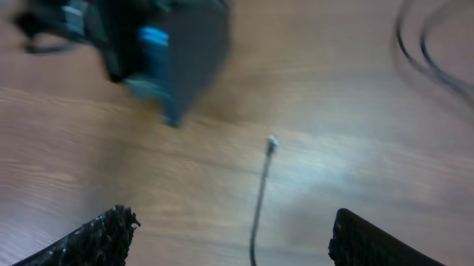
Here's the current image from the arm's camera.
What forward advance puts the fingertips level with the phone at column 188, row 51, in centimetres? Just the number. 10.5
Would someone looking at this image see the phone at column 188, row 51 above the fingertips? yes
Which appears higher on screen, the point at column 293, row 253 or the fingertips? the fingertips
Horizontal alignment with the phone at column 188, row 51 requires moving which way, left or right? left
